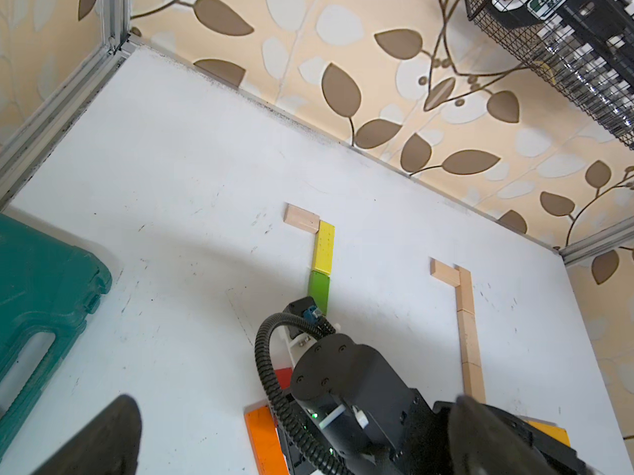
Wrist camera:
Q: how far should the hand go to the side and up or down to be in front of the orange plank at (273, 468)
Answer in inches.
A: left 1.0in, then down 12.3in
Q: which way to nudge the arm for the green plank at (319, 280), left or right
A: right
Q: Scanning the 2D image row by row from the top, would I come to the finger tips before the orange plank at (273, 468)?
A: yes
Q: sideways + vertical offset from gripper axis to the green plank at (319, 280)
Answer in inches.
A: right 1.4in, then down 8.7in
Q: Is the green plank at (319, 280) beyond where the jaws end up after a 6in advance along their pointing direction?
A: yes
